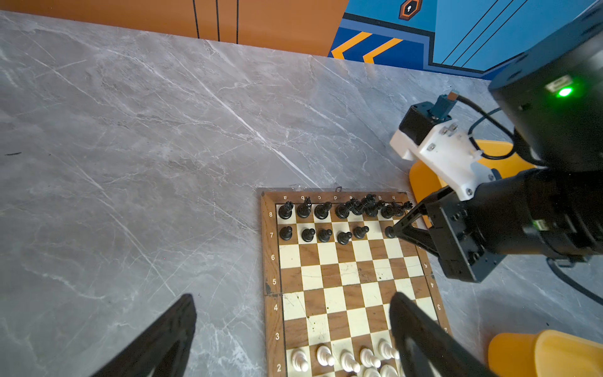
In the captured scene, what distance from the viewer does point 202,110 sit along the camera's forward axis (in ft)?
1.100

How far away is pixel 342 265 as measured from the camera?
274 millimetres

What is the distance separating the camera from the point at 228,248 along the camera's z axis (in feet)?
0.866

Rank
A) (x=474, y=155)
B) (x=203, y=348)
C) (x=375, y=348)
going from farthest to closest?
(x=375, y=348), (x=203, y=348), (x=474, y=155)

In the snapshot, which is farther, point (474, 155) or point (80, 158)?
point (80, 158)

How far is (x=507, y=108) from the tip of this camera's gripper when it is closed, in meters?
0.157

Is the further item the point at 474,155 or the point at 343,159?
the point at 343,159

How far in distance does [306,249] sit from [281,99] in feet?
0.835

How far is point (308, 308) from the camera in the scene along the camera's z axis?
0.244 m

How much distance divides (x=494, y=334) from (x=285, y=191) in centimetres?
36.0

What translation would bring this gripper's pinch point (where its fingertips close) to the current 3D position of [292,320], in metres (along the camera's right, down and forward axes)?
(-0.001, 0.091, 0.141)

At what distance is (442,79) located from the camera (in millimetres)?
562

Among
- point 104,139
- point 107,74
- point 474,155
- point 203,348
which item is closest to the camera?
point 474,155

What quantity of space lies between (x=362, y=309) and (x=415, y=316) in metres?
0.209

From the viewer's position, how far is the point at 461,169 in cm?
18.8

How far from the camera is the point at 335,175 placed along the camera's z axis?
0.349 metres

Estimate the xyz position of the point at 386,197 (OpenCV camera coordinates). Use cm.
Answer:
(14.7, 2.0, 33.7)

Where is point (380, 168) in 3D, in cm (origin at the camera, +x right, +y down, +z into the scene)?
(15.4, -2.7, 37.9)

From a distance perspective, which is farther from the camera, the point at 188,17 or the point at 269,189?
the point at 188,17

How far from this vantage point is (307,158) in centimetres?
34.9

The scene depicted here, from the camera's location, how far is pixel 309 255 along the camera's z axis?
26.8 centimetres

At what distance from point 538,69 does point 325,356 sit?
0.262 metres

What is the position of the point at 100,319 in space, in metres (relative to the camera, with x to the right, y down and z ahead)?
(-0.192, 0.125, 0.209)

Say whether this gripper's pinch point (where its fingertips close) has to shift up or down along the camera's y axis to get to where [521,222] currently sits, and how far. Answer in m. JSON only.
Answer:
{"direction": "up", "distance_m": 0.026}

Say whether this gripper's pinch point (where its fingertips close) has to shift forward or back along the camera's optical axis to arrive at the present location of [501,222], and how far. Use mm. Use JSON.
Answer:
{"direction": "forward", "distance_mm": 65}

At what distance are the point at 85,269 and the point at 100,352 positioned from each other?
0.077 m

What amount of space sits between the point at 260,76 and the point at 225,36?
116 mm
